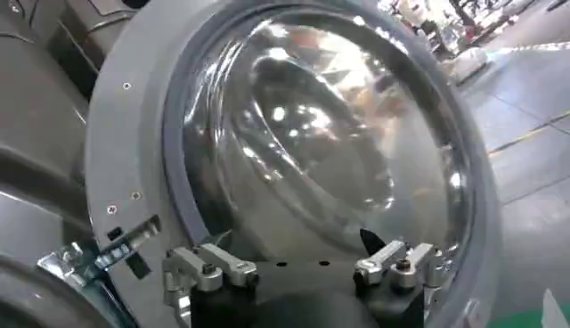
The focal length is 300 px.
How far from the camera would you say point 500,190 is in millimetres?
1142

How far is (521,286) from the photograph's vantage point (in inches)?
29.07

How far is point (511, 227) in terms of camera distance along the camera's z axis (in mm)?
935

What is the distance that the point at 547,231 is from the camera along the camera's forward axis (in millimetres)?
826

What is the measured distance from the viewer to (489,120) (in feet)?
6.084

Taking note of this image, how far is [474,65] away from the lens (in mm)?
3373

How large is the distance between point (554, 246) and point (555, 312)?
21.4cm

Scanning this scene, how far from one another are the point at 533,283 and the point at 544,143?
789 millimetres

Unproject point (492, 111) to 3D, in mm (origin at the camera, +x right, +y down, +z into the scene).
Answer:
(1390, -375, 1957)

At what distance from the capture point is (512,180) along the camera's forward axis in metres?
1.148

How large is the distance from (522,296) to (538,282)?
0.050 meters

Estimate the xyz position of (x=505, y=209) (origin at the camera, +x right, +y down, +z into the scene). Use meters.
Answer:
(0.780, 0.149, 1.035)

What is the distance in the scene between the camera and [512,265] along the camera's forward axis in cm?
81.0

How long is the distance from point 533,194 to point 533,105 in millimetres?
909

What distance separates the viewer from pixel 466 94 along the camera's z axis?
2824 mm

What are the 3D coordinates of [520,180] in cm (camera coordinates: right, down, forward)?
(89.7, 4.8, 111.3)
